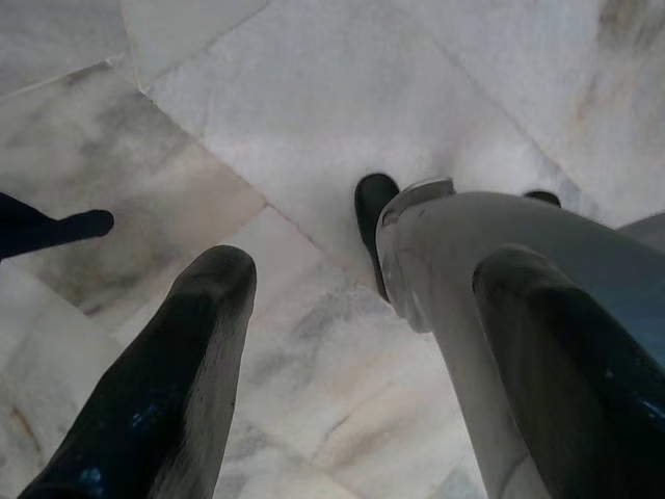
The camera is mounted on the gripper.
The distance from the camera to point (182, 252) is 598 mm.
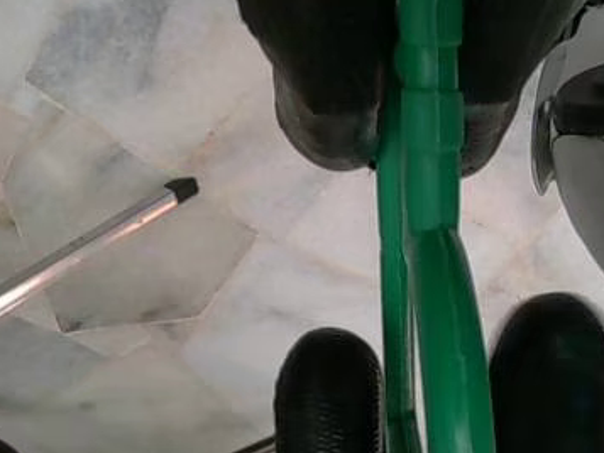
The distance from the camera to point (305, 421) is 91 mm.
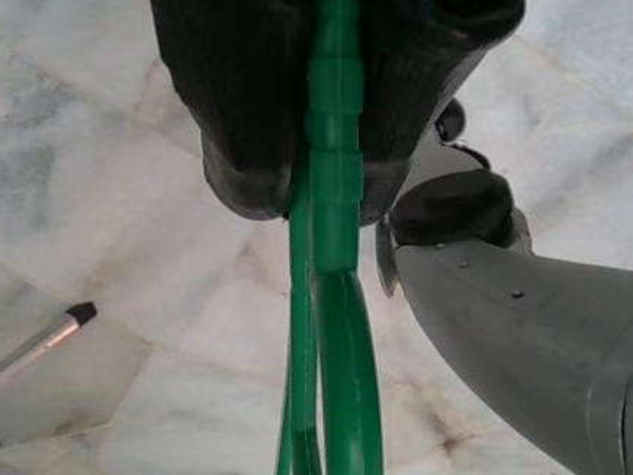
The distance from the camera to point (35, 57) is 639 mm.
